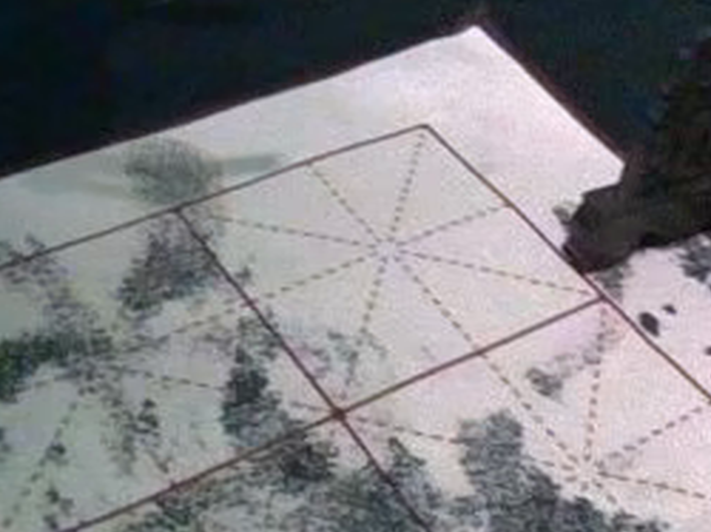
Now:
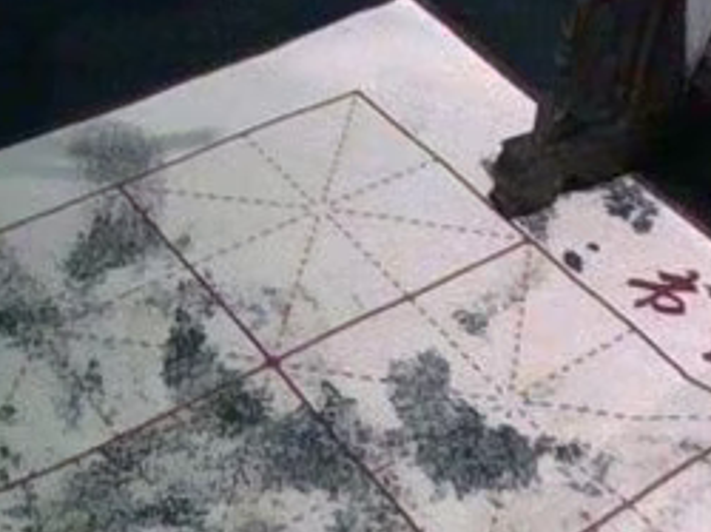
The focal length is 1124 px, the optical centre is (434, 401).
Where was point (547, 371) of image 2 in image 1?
[623, 441]
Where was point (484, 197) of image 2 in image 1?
[558, 249]
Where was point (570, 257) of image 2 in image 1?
[646, 319]
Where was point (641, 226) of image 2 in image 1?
out of view
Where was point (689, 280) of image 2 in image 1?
out of view
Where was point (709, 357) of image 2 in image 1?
out of view
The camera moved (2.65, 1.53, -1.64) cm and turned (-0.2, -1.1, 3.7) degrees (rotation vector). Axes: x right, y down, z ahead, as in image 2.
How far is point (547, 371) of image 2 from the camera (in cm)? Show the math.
Match in image 1: (623, 441)
Lens distortion: small
With the camera's turn undone = (623, 441) rotated by (0.2, 1.1, -3.7) degrees = (647, 424)
Disparity in x = 647 - 547 = 100 px
Pixels from centre = 647 - 434 = 213 px
Depth = (focal length * move right - pixels from centre * move ahead) / disparity = (1124 * 2.65 - 213 * (-1.64)) / 100 = (2978.6 - (-349.32)) / 100 = 3327.92 / 100 = 33.3 cm
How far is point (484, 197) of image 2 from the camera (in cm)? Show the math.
Match in image 1: (558, 249)
Lens distortion: small
With the camera's turn undone = (558, 249) rotated by (0.2, 1.1, -3.7) degrees = (570, 236)
Disparity in x = 570 - 484 = 86 px
Pixels from centre = 570 - 434 = 136 px
Depth = (focal length * move right - pixels from centre * move ahead) / disparity = (1124 * 2.65 - 136 * (-1.64)) / 86 = (2978.6 - (-223.04)) / 86 = 3201.64 / 86 = 37.2 cm
